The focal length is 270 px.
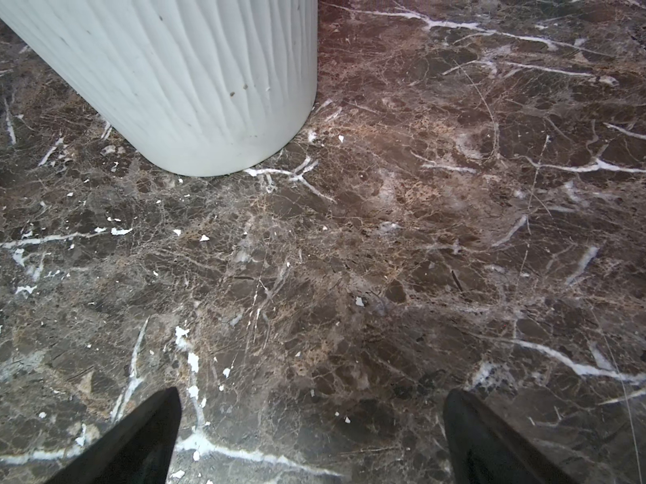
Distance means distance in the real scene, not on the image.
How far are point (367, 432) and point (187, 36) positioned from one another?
259 mm

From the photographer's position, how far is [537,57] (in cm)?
31.2

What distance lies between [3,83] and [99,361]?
1.294 ft

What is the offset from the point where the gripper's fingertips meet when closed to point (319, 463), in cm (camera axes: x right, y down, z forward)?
(0.3, 8.7, 8.7)

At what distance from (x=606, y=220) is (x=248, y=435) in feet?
1.07

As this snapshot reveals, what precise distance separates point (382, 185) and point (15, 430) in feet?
1.15

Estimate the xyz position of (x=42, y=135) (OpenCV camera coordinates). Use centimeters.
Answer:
(-32.7, -11.6, 30.3)

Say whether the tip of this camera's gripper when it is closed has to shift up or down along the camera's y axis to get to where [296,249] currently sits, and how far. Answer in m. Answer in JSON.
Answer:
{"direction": "up", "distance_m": 0.046}

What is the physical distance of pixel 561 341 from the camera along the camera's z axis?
204 millimetres

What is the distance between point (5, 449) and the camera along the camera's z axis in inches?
7.33

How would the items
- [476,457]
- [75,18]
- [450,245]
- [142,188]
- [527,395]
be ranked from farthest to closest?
[142,188] → [450,245] → [527,395] → [75,18] → [476,457]

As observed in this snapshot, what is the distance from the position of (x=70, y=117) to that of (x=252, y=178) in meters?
0.25

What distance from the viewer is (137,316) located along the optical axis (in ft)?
0.72

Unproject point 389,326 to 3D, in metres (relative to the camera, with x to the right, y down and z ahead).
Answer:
(0.051, 0.062, 0.211)

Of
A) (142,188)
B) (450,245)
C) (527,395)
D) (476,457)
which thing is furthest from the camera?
(142,188)

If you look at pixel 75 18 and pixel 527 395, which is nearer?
pixel 75 18

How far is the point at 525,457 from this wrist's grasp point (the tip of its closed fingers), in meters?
0.06

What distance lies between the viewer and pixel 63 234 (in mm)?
253

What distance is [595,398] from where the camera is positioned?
0.621ft

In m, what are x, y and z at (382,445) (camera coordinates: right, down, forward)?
(0.039, 0.129, 0.182)

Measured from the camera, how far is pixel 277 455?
0.18 m

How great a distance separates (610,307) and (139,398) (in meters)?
0.36

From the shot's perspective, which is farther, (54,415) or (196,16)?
(54,415)

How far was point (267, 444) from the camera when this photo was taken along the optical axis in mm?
184

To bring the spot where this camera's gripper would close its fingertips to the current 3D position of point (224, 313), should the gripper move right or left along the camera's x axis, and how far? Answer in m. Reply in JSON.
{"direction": "left", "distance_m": 0.076}

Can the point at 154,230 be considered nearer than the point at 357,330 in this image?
No

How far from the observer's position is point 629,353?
0.20m
